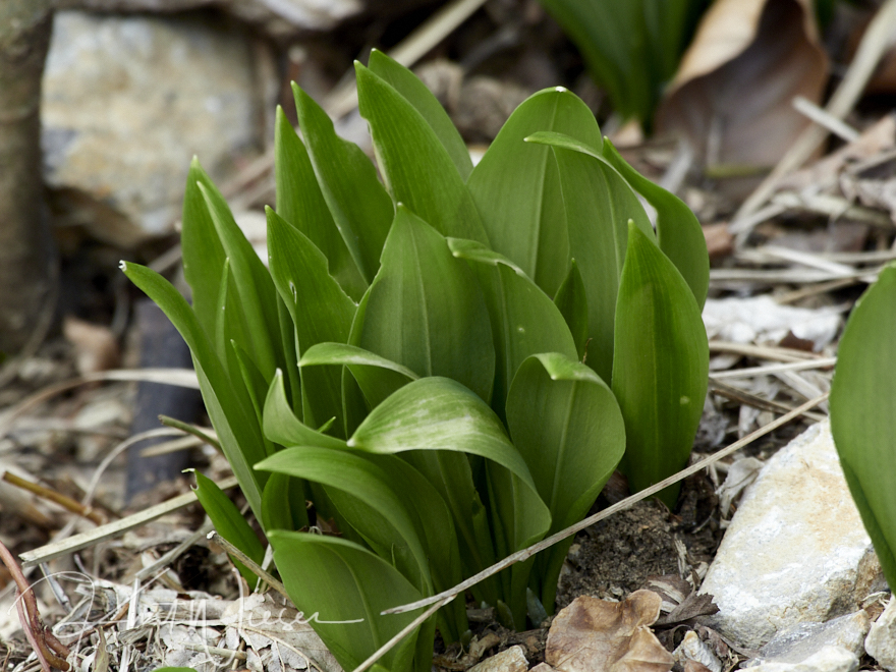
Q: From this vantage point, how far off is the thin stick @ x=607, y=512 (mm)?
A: 404
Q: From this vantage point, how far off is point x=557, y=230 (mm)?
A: 421
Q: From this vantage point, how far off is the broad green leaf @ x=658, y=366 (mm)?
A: 400
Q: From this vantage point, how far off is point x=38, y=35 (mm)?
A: 589
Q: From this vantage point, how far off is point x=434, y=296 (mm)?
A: 387
